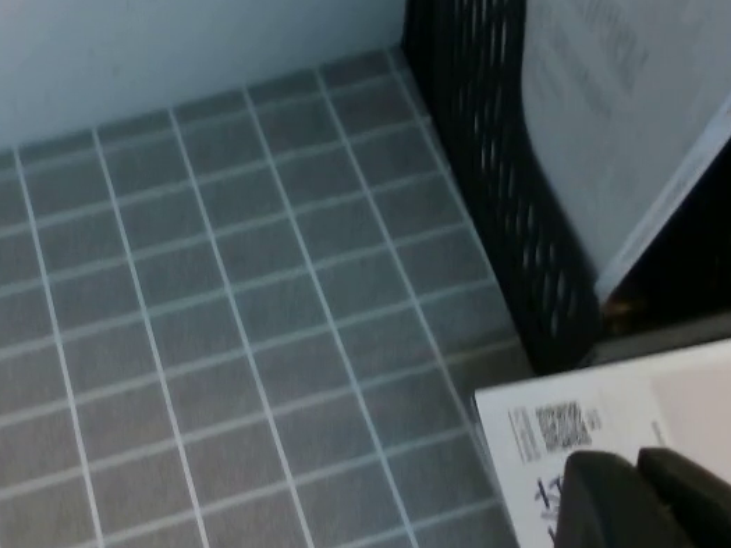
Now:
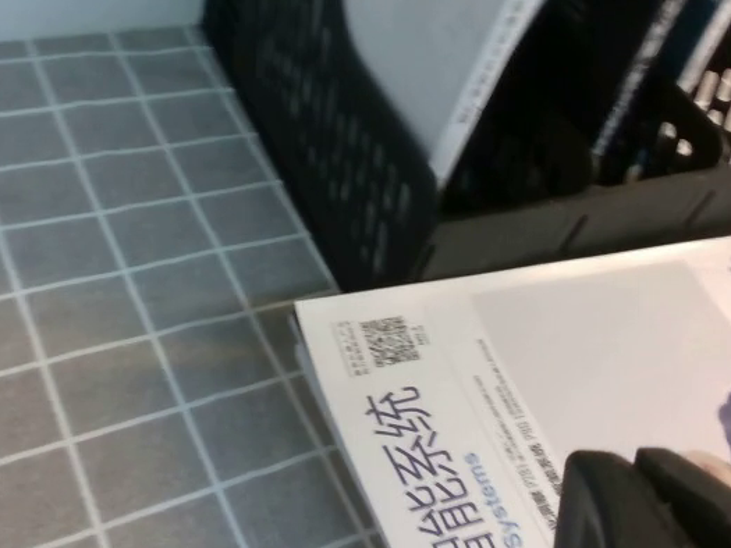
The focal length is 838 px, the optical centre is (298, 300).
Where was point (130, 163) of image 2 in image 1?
[335, 212]
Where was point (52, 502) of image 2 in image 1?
[280, 536]
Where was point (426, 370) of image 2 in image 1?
hidden
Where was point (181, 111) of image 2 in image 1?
[381, 151]
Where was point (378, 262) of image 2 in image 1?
[553, 331]
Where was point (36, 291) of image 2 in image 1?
[261, 348]
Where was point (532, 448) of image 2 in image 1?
hidden
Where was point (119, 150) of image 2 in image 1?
[326, 199]
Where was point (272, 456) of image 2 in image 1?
[454, 502]
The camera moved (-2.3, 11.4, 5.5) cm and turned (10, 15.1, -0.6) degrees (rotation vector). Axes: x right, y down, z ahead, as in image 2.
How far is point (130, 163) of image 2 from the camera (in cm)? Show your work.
In image 1: (335, 212)
Lens distortion: small
With the camera's turn undone = (335, 212) rotated by (-10, -15.1, 0.6) degrees = (111, 358)
Parallax in y = 358 − 163 = 195 px
Pixels from centre = 358 − 300 = 58 px
Depth = (focal length × move down − pixels from centre × move ahead) / parallax = (838 × 11.4 − 58 × 5.5) / 195 = (9553.2 − 319) / 195 = 9234.2 / 195 = 47.4 cm
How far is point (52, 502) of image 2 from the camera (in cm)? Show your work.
In image 1: (280, 536)
Lens distortion: small
With the camera's turn undone = (280, 536) rotated by (-10, -15.1, 0.6) degrees = (39, 718)
Parallax in y = 718 − 502 = 216 px
Pixels from centre = 718 − 300 = 418 px
Depth = (focal length × move down − pixels from centre × move ahead) / parallax = (838 × 11.4 − 418 × 5.5) / 216 = (9553.2 − 2299) / 216 = 7254.2 / 216 = 33.6 cm
